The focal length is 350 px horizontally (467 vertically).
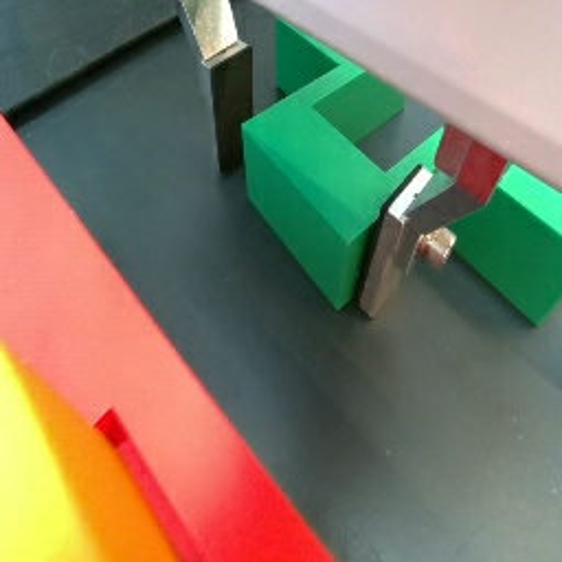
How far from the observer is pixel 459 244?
140 millimetres

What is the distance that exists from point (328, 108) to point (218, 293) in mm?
88

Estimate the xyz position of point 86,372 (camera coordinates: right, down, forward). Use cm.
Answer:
(-3.5, 1.2, 6.4)

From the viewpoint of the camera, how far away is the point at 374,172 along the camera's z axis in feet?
0.437

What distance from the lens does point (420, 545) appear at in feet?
0.316

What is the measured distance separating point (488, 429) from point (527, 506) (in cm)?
1.8

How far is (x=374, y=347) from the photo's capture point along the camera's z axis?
125 millimetres

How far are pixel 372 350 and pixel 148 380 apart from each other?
0.085 meters

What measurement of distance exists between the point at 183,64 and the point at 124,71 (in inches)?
1.48

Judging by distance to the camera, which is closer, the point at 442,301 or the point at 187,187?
the point at 442,301

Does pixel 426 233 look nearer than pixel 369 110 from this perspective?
Yes

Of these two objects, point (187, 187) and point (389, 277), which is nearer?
point (389, 277)

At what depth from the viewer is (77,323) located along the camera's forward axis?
0.068 meters

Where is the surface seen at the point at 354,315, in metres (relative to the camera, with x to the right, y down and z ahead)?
(0.031, 0.009, 0.131)

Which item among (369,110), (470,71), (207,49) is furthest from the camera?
(369,110)

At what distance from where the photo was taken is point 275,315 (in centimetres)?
13.2

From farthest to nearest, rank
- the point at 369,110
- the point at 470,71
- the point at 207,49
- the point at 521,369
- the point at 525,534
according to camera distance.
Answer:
the point at 369,110 → the point at 207,49 → the point at 521,369 → the point at 525,534 → the point at 470,71

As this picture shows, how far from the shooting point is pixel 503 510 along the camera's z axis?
10.0 cm

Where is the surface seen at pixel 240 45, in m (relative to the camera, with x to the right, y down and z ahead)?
(-0.015, -0.081, 0.156)

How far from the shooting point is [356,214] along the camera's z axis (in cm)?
11.9

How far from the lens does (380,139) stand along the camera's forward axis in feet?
0.590

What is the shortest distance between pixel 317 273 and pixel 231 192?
2.19 inches
